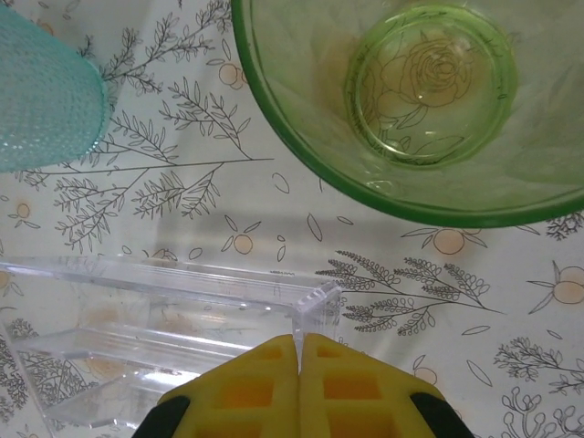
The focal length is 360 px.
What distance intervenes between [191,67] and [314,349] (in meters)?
0.139

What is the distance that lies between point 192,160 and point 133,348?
10.2 centimetres

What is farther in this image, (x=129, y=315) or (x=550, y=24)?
(x=129, y=315)

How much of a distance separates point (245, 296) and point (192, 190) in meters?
0.057

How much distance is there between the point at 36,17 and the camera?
181mm

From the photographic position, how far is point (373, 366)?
0.072 m

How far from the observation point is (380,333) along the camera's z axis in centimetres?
15.6

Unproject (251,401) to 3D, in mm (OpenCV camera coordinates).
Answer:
(-9, 37, 72)

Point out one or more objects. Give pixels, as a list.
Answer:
- green glass bowl (411, 100)

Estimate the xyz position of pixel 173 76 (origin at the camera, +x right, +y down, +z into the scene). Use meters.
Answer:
(-0.057, -0.067, 0.166)

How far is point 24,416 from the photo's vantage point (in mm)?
215

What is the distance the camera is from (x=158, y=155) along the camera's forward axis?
0.567 ft

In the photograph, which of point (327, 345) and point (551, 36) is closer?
point (327, 345)

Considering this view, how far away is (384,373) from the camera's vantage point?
0.228 feet

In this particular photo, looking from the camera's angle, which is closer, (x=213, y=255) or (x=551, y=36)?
(x=551, y=36)

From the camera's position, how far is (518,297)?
0.141 meters

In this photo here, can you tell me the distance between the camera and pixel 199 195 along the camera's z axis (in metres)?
0.170

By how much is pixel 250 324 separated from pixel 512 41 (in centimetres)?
15.9
